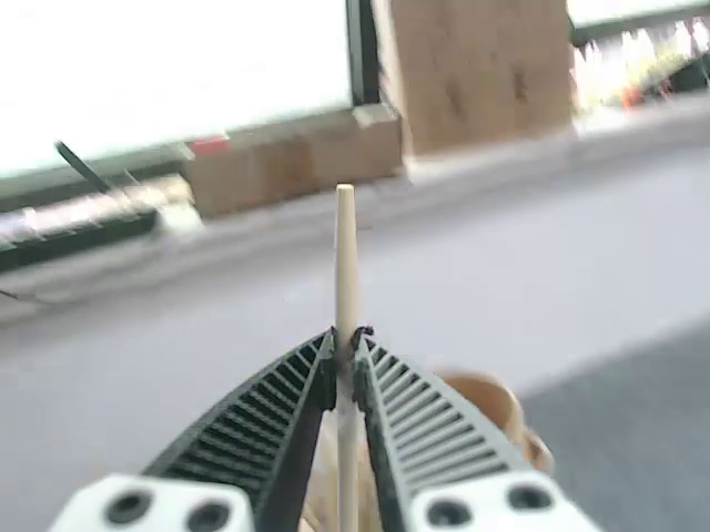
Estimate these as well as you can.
Operator: How do the spot at (x=211, y=32) and the spot at (x=202, y=338) compare, which is closer to the camera?
Robot: the spot at (x=202, y=338)
Operator: Do you think the spot at (x=296, y=90) or the spot at (x=227, y=214) is closer to the camera?
Robot: the spot at (x=227, y=214)
Operator: camera to the spot at (x=624, y=21) distance pls
Roughly is fine.
Robot: around 101 centimeters
Operator: Give me the range from the camera to the spot at (x=426, y=90). Roughly is fine.
Robot: around 49 centimeters
Operator: Depth of the spot at (x=475, y=27) from the viewer? Roughly is fine.
Robot: around 48 centimeters
